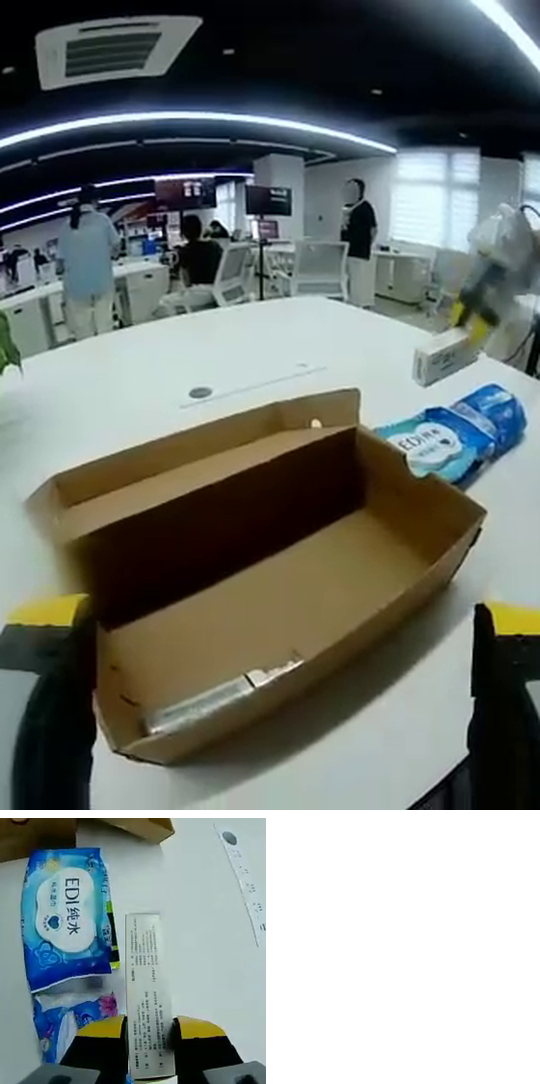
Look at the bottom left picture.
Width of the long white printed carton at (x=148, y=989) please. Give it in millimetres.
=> About 26 mm, judging by the image.
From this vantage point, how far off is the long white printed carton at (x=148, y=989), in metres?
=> Approximately 0.120 m.
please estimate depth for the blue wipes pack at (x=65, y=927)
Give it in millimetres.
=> It's roughly 220 mm from the lens.
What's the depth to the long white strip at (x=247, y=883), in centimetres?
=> 37.0 cm, roughly.
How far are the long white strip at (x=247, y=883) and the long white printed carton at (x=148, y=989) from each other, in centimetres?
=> ~34.1 cm
